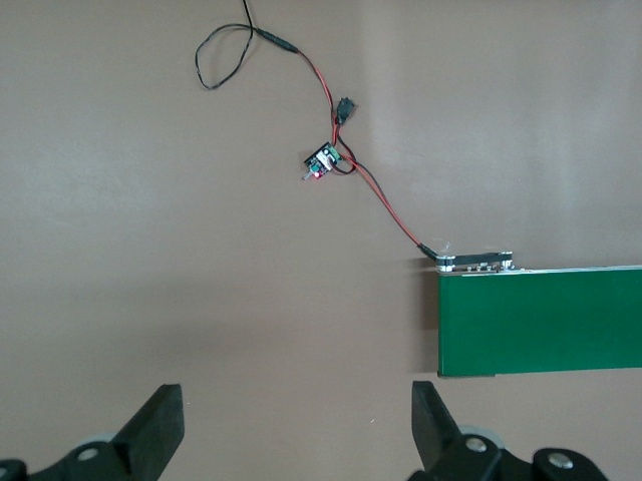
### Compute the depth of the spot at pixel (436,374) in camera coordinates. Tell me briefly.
Looks like 22.9 inches.

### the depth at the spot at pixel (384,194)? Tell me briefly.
Around 24.1 inches.

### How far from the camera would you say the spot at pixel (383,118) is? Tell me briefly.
23.7 inches from the camera.

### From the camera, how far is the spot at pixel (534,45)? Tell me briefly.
Close to 23.4 inches.

